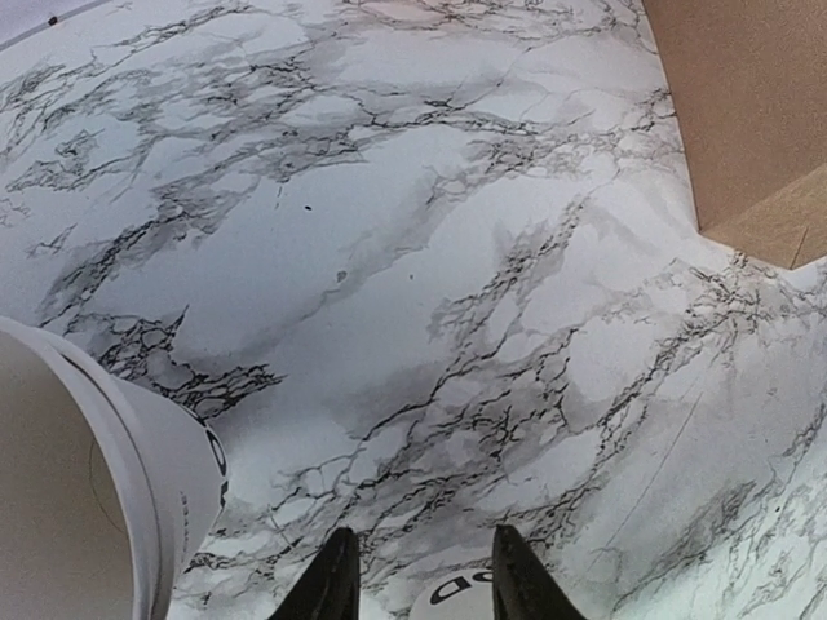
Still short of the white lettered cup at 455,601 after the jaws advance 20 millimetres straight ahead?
yes

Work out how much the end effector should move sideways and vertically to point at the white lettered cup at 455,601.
15 millimetres to the right; 111 millimetres down

